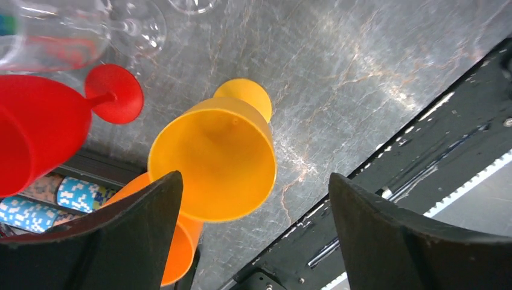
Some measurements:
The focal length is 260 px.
(1) I need the approach-axis distance from the fingertips to the red plastic goblet. (Unit: centimeters)
Solution: 6.0 cm
(2) Relative to the hand, does the red plastic goblet fall on the left or right?
Solution: left
